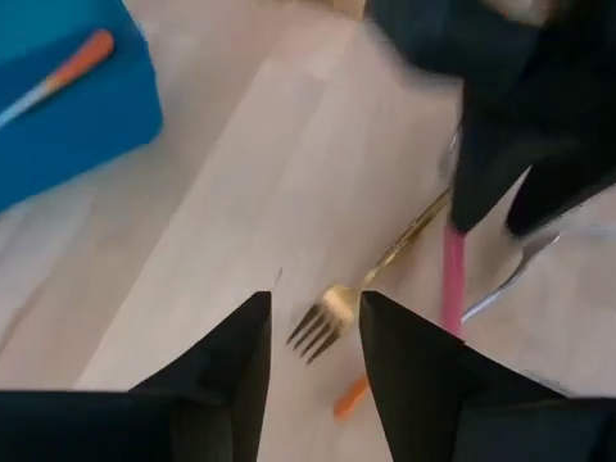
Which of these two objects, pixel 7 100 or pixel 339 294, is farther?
pixel 7 100

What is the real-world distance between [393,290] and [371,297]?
0.145 metres

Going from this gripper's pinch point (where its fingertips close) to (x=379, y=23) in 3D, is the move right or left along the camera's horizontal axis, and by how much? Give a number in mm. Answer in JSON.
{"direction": "right", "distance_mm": 20}

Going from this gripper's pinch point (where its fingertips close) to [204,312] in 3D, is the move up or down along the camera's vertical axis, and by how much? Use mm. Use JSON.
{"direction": "down", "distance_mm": 26}

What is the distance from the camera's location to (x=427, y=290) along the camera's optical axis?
244 mm

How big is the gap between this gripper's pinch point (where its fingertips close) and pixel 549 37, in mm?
117

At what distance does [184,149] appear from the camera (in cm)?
26.1

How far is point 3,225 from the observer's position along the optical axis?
0.775 feet

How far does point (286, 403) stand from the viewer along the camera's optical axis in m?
0.219

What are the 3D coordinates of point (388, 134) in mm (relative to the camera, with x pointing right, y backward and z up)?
(51, -275, 63)

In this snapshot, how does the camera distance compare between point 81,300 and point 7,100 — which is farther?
point 7,100

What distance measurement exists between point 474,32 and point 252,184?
0.165m

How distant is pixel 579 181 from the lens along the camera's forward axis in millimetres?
188

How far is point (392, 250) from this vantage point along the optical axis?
250mm

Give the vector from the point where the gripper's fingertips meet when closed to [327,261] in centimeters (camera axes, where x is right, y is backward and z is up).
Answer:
(1.0, -13.5, 0.3)

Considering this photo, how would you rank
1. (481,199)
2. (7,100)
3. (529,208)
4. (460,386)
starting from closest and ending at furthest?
(460,386), (481,199), (529,208), (7,100)

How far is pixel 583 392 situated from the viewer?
234 millimetres

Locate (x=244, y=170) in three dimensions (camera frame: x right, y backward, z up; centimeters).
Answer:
(-4.0, -26.0, 3.8)

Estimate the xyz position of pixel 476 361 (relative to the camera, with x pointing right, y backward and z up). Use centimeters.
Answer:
(2.7, -7.0, -2.1)

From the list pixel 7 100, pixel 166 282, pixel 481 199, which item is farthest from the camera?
pixel 7 100

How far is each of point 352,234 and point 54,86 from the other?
219 millimetres

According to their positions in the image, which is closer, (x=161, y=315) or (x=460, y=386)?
(x=460, y=386)

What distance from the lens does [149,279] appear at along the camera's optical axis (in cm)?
23.3

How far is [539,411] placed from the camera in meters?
0.046

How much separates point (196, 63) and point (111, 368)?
0.670 ft

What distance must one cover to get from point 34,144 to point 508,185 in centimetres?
23.3

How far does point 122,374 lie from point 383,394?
0.584ft
